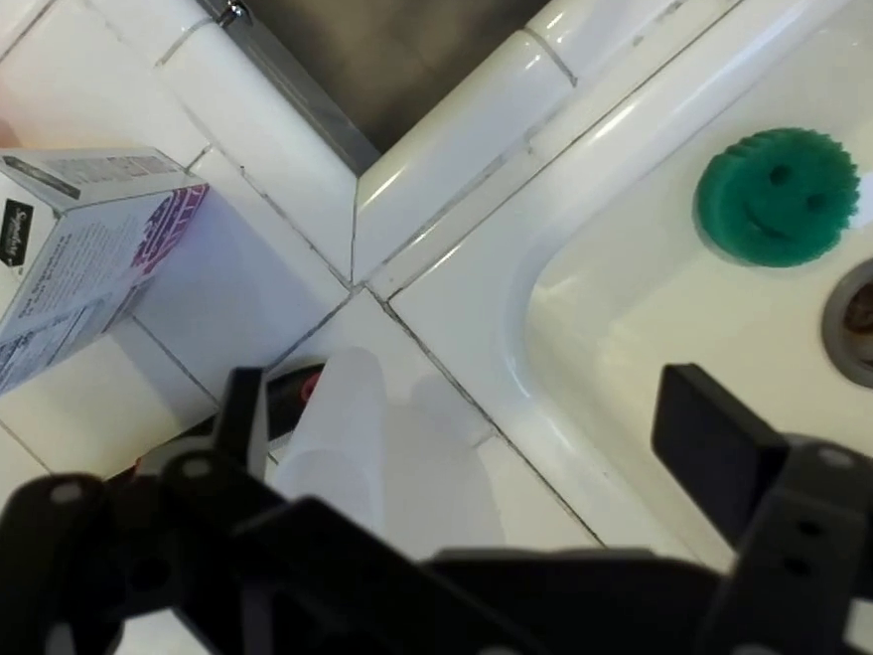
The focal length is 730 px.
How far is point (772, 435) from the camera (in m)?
0.13
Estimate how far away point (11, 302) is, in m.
0.24
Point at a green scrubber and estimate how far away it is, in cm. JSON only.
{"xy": [776, 196], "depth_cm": 52.2}
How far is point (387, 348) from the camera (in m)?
0.41
